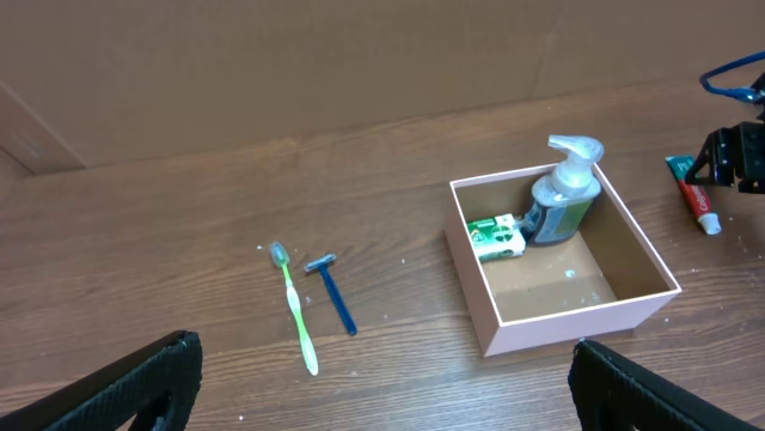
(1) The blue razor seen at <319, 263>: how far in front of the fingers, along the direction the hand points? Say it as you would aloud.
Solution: Three hundred seventy millimetres
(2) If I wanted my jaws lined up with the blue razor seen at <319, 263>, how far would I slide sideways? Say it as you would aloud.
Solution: Left: eighty-six millimetres
